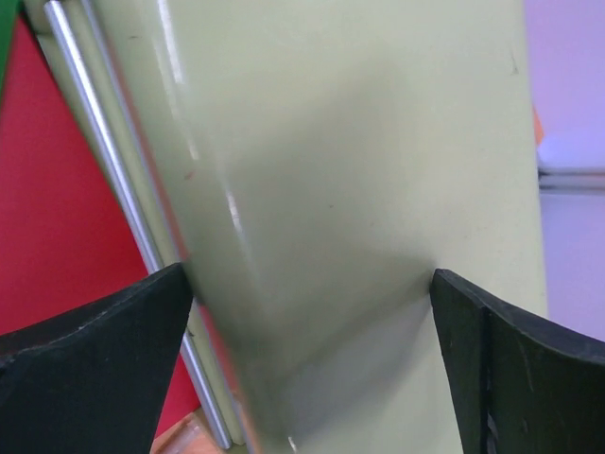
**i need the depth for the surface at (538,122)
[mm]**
Looks like 559 millimetres.

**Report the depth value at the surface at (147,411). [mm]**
About 116 millimetres from the camera.

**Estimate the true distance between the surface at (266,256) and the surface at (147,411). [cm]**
Estimated: 5.5 centimetres.

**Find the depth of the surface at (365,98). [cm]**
Its depth is about 12.3 centimetres.

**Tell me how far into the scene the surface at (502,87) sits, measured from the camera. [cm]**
It's roughly 15.3 centimetres from the lens.

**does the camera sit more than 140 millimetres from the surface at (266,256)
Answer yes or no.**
no

